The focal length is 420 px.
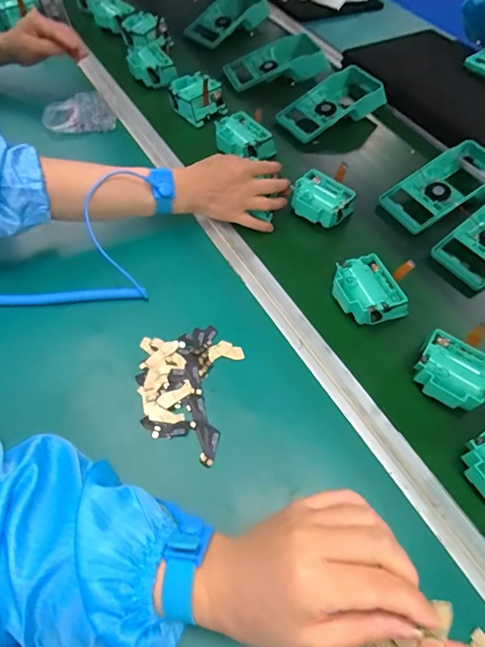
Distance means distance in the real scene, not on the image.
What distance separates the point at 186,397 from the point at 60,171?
274mm

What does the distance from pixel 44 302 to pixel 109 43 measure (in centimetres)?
73.8

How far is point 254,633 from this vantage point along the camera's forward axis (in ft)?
0.84

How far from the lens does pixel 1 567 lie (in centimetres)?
27.5

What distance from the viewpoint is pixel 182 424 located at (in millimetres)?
408

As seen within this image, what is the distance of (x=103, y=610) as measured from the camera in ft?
0.87

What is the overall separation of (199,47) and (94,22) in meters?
0.23

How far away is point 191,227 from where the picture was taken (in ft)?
1.84

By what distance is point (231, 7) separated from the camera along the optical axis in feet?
3.07

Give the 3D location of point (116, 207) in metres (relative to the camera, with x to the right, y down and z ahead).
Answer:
(-0.146, -0.134, 0.486)

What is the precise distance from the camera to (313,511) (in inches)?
10.76

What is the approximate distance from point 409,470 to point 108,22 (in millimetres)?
990

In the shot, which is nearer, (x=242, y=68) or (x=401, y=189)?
(x=401, y=189)

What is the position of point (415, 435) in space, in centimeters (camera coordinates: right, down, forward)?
(17.6, 11.4, 42.6)

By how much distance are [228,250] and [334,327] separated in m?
0.17

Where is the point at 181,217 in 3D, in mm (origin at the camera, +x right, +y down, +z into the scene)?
(-83, -143, 570)

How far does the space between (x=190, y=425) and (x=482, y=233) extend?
0.47 m

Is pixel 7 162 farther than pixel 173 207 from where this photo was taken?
No

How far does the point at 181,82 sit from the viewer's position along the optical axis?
2.369 ft

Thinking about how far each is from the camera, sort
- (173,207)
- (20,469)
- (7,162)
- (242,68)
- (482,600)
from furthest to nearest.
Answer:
(242,68) → (173,207) → (7,162) → (482,600) → (20,469)

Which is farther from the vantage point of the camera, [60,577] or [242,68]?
[242,68]

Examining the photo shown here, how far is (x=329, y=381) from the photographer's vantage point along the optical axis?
17.34 inches

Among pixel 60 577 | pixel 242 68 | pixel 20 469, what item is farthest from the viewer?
pixel 242 68
